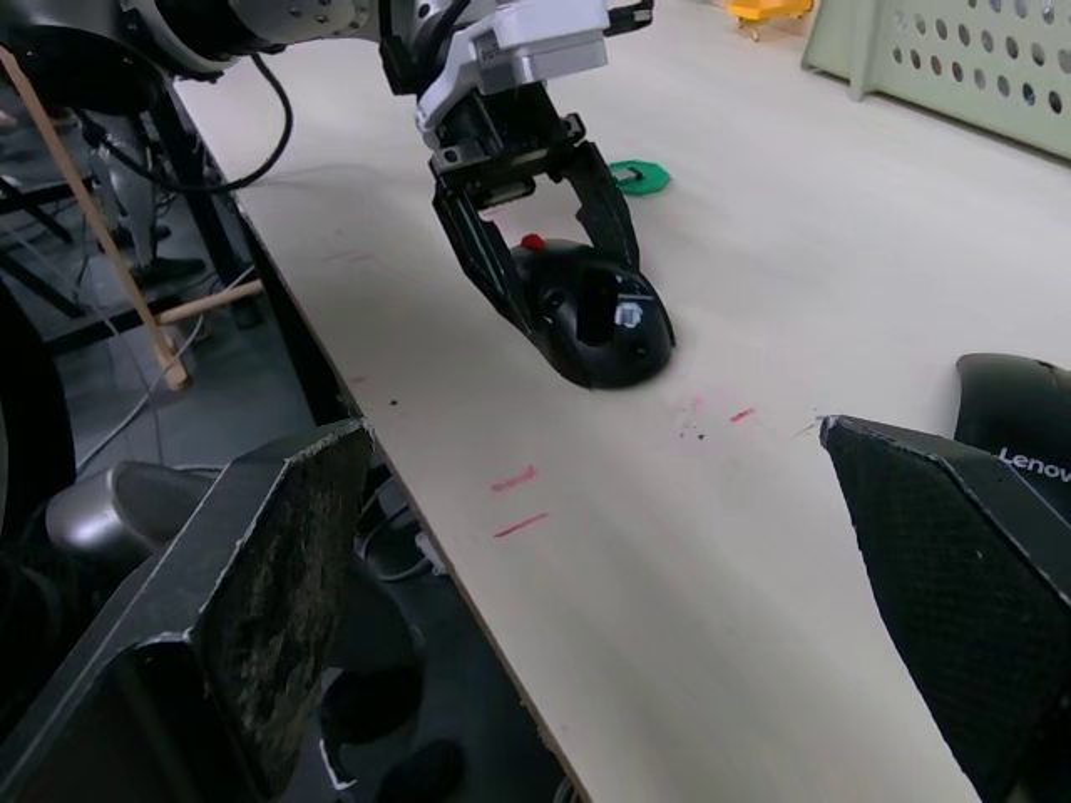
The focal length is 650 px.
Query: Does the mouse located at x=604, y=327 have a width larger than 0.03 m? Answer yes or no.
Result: Yes.
